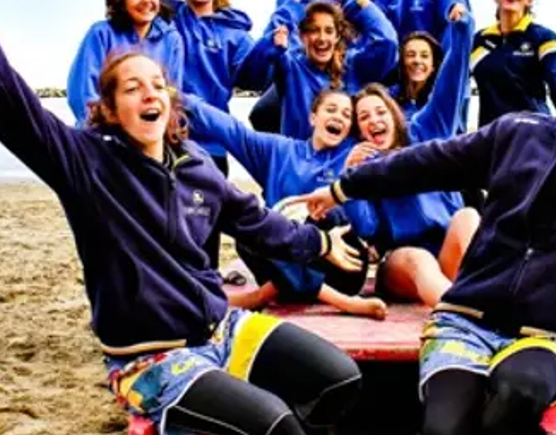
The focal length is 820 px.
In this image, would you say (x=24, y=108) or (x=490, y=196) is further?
(x=490, y=196)

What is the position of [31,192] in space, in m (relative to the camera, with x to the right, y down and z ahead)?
(-4.03, -0.41, 13.49)

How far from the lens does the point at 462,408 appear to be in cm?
299

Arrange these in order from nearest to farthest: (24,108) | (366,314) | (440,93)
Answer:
(24,108) → (366,314) → (440,93)

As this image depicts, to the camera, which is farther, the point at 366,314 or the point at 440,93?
the point at 440,93

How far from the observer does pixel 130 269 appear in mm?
2982

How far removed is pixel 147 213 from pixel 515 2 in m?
4.31

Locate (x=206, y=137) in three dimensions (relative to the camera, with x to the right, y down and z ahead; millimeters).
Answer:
(-460, -512, 5244)

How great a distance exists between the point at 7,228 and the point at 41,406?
5932mm

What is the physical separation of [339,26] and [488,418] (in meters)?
3.27

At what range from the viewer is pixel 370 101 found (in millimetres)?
4672

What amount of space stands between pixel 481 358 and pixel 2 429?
2.39 metres

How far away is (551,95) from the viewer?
6338 mm

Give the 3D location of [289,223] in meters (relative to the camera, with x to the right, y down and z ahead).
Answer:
(0.05, 0.02, 3.58)

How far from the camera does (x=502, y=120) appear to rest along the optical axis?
3522 mm

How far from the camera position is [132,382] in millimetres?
2981

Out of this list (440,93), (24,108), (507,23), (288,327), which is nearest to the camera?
(24,108)

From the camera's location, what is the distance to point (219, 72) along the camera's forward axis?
6026 millimetres

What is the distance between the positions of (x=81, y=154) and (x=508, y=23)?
4416mm

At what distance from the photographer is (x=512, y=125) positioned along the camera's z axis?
3489 millimetres

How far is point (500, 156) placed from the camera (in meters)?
3.48

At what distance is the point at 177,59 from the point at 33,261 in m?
3.39

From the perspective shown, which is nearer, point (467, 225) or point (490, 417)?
point (490, 417)
